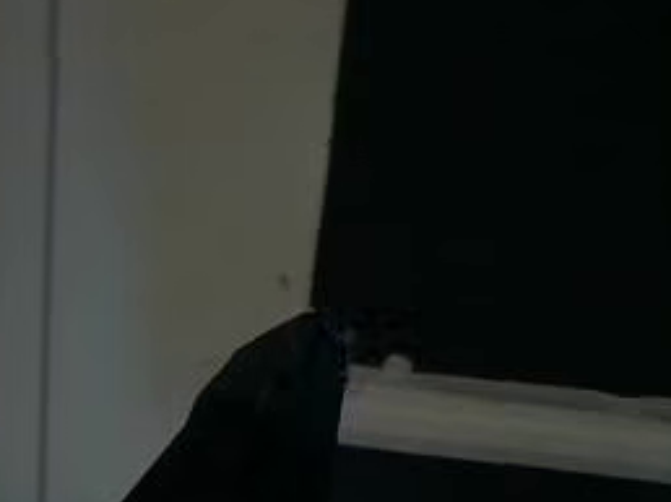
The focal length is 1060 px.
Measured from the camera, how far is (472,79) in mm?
591

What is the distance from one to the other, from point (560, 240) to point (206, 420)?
1.744 feet

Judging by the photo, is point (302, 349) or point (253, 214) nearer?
point (302, 349)

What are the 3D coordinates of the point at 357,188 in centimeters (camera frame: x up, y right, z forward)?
(3.7, 1.4, 62.6)

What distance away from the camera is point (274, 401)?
0.092 meters

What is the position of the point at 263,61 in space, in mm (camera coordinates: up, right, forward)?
(110, -40, 627)

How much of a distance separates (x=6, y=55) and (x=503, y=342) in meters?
0.341

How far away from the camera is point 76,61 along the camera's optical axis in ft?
2.155

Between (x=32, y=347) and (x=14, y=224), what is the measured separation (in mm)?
81

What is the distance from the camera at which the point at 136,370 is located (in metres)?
0.705

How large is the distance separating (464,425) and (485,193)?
14.5cm

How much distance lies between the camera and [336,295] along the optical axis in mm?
650

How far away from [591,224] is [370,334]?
149 mm

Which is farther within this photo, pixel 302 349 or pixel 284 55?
pixel 284 55

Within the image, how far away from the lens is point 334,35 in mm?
611

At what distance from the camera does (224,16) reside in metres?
0.626

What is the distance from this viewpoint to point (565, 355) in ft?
2.044

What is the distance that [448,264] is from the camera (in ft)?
2.049

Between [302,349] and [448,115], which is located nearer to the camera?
[302,349]

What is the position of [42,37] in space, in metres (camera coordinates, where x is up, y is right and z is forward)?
(0.127, -0.169, 0.658)
